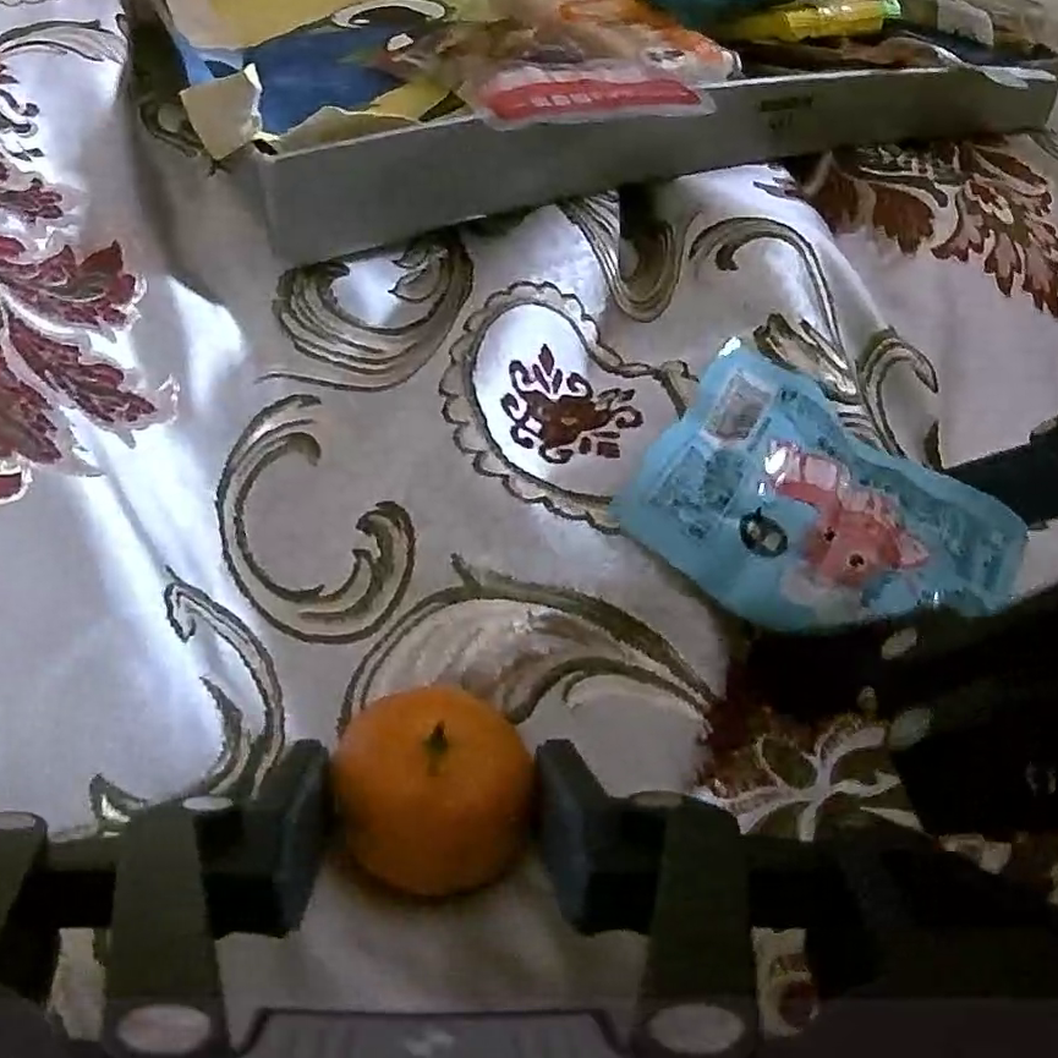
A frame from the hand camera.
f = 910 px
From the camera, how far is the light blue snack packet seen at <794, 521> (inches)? 7.0 in
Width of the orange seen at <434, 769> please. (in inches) 1.3 in
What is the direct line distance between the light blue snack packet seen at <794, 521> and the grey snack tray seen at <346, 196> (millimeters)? 139 mm
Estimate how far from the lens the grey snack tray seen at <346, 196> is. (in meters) 0.226 m
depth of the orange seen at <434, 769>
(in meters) 0.138 m
